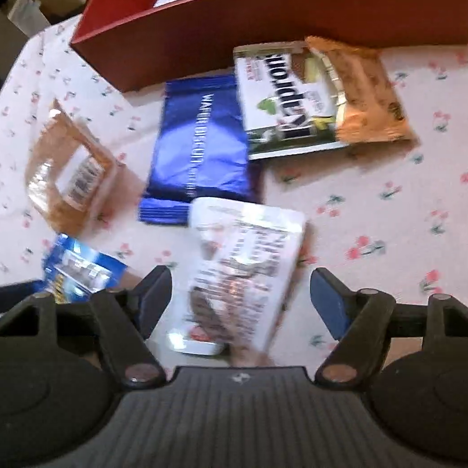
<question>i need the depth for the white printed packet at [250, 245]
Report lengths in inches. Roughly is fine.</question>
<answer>7 in</answer>
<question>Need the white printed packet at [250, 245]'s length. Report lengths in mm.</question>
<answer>76 mm</answer>
